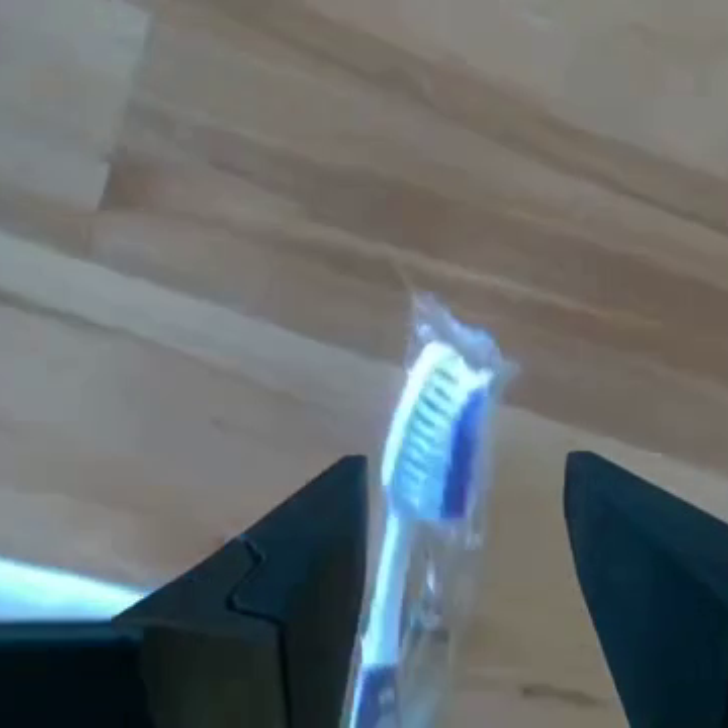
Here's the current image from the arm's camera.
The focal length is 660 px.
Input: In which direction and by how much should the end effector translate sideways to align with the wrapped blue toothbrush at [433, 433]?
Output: left 0.7 centimetres
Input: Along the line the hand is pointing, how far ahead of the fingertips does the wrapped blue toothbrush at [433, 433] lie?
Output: 1.7 centimetres
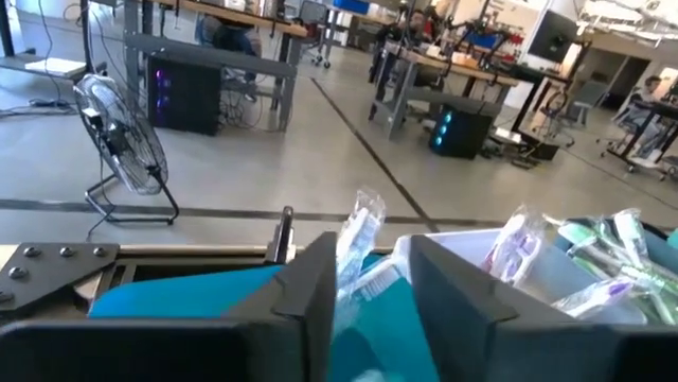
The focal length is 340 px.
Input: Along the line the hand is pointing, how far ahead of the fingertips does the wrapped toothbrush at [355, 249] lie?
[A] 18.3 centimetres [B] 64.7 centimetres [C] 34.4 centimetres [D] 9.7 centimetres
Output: D
